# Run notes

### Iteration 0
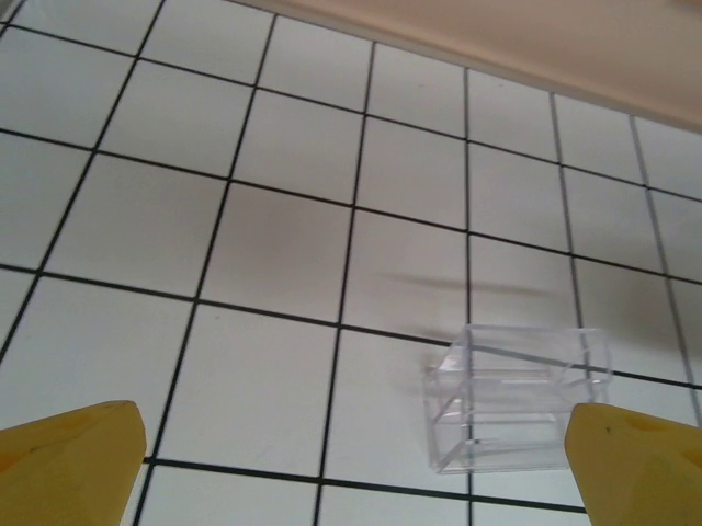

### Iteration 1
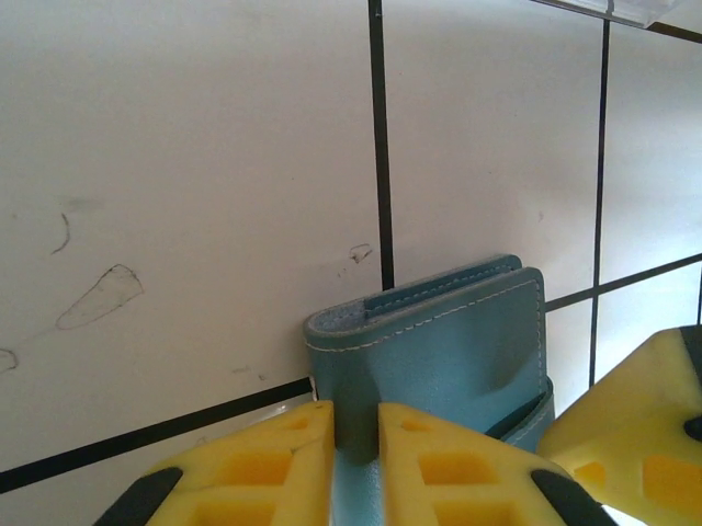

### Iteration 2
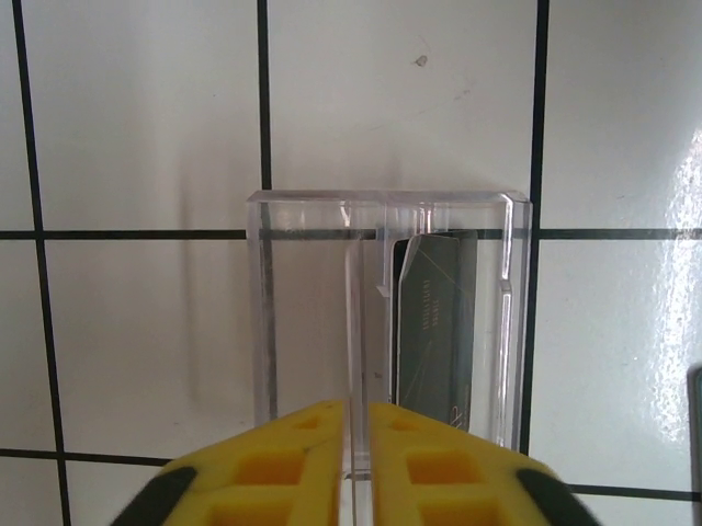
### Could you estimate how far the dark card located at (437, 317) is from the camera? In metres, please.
0.131 m

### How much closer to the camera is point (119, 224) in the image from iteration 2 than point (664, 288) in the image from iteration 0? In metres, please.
0.214 m

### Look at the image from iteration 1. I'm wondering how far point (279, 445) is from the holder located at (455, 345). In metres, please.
0.051 m

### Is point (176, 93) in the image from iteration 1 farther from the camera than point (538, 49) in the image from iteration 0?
no

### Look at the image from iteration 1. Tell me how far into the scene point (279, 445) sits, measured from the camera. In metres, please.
0.071 m

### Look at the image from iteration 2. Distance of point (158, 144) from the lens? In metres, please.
0.171 m

